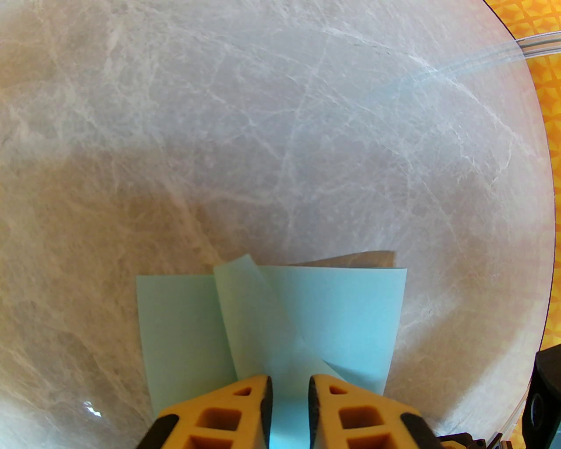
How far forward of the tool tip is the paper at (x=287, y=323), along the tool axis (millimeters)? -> The paper at (x=287, y=323) is 12 millimeters ahead.
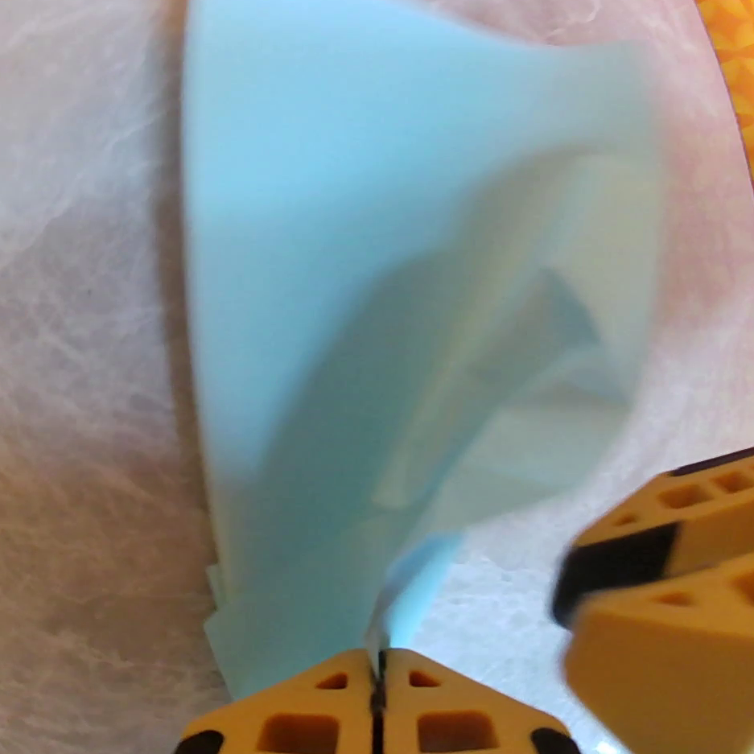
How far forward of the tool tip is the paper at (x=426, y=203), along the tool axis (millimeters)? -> The paper at (x=426, y=203) is 54 millimeters ahead.
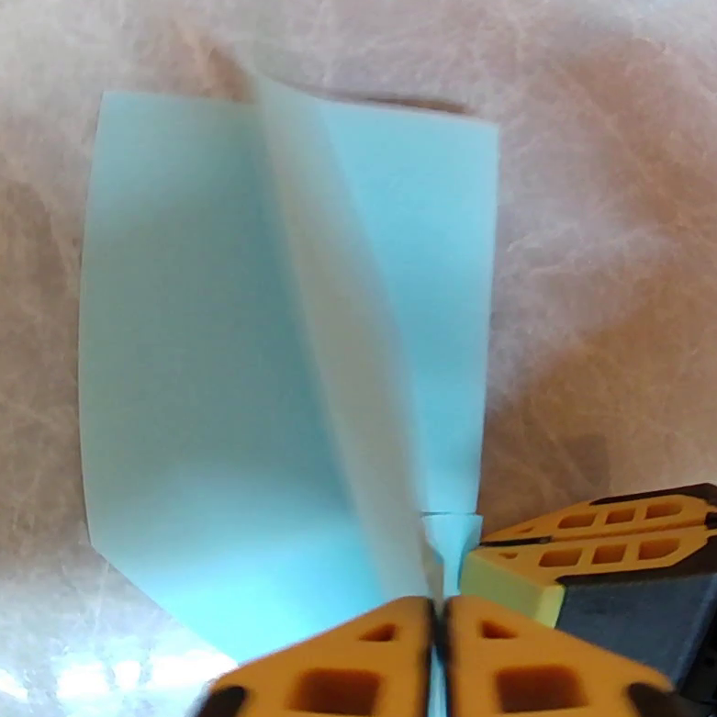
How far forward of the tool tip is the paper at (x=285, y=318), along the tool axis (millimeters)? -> The paper at (x=285, y=318) is 62 millimeters ahead.
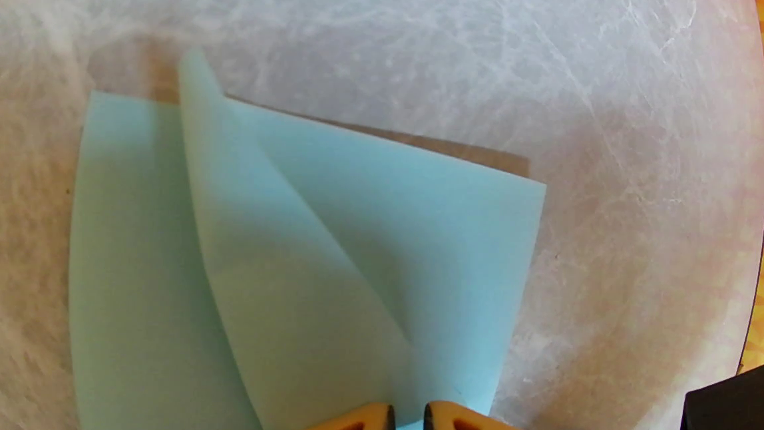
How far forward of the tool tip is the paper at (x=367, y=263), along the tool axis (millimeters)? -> The paper at (x=367, y=263) is 10 millimeters ahead.
